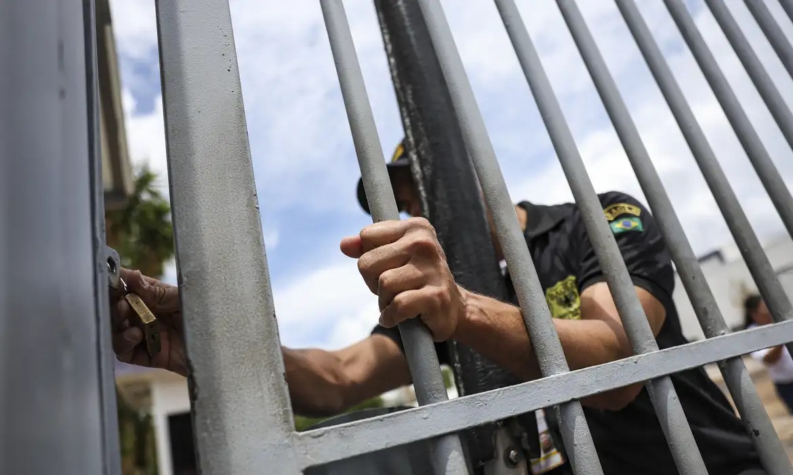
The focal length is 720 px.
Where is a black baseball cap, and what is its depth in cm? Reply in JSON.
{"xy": [391, 167], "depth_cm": 147.1}
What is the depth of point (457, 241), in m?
1.05
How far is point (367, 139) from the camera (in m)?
0.75
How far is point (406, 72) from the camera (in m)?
1.14
